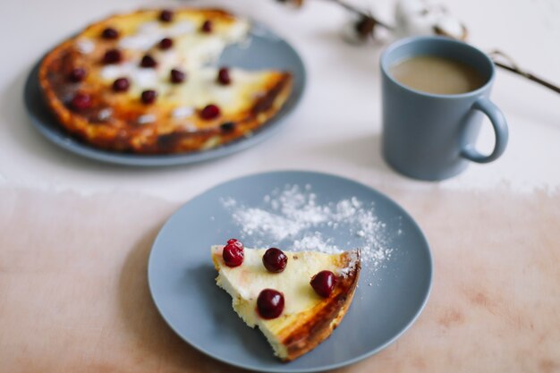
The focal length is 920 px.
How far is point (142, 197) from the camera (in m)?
0.746
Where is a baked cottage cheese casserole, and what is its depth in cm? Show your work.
Position in the image: (159, 82)
Edges: (39, 80), (290, 86)
Apparent span = √((290 − 39)² + (86 − 80)²) = 251 px
Physical span ≈ 22.1 cm
Distance from the camera = focal length × physical span ÷ apparent span = 920 × 22.1 ÷ 251 = 81.0 cm
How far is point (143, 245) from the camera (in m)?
0.707
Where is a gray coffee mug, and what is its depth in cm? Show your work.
Position in the image: (434, 115)
Edges: (432, 37), (439, 178)
Apparent span = √((439 − 432)² + (178 − 37)²) = 141 px
Physical span ≈ 11.3 cm
Distance from the camera = focal length × physical span ÷ apparent span = 920 × 11.3 ÷ 141 = 73.7 cm
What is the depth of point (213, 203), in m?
0.712
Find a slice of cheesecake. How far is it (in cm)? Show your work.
Position in the image: (297, 296)
Edges: (218, 285), (349, 303)
Apparent span = √((349 − 218)² + (303 − 285)²) = 132 px
Physical span ≈ 9.0 cm
Distance from the camera = focal length × physical span ÷ apparent span = 920 × 9.0 ÷ 132 = 62.7 cm
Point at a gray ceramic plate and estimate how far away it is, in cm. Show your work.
Position in the image: (231, 55)
Edges: (48, 139), (303, 74)
Apparent span = √((303 − 48)² + (139 − 74)²) = 263 px
Physical span ≈ 23.9 cm
Distance from the camera = focal length × physical span ÷ apparent span = 920 × 23.9 ÷ 263 = 83.6 cm
